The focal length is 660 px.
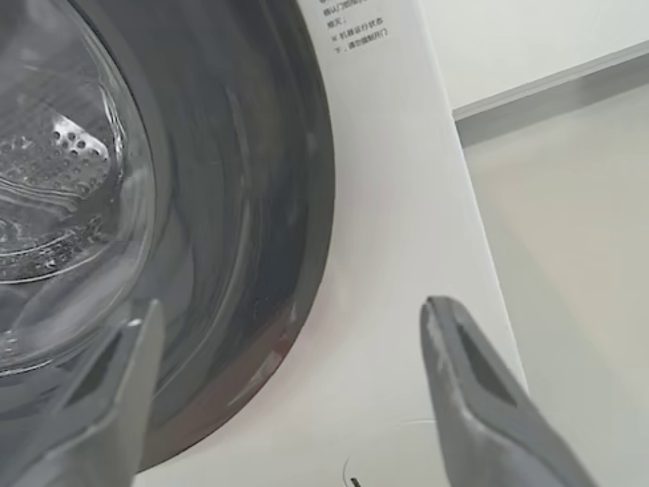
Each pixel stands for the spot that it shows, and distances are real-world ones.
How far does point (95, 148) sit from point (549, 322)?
0.514m

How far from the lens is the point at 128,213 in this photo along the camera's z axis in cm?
38.8

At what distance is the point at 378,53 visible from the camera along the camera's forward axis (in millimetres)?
347

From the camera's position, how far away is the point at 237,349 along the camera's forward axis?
15.64 inches

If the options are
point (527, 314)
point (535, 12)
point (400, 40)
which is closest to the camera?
point (400, 40)

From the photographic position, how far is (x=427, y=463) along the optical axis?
0.504 meters

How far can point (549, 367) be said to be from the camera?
65.2cm

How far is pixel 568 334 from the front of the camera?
2.233 ft

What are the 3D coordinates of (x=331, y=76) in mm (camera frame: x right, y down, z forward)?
(4, -86, 348)

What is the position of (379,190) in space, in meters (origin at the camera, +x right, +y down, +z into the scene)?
(0.032, -0.030, 0.383)

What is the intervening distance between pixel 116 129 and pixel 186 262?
83mm

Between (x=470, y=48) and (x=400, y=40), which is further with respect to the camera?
(x=470, y=48)

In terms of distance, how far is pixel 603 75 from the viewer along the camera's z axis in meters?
1.030

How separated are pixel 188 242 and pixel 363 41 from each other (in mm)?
145

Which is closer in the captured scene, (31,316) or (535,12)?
(31,316)

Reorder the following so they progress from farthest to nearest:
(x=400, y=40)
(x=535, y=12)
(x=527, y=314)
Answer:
(x=535, y=12), (x=527, y=314), (x=400, y=40)

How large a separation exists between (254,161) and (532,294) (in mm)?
498

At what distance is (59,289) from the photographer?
40.9cm

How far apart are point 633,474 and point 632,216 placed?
0.375 meters

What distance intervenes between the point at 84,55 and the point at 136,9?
0.047 metres

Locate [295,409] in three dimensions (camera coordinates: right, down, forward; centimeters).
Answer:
(-2.1, 11.8, 45.9)

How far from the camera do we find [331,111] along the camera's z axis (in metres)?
0.357

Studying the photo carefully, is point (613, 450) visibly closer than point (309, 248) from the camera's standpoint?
No
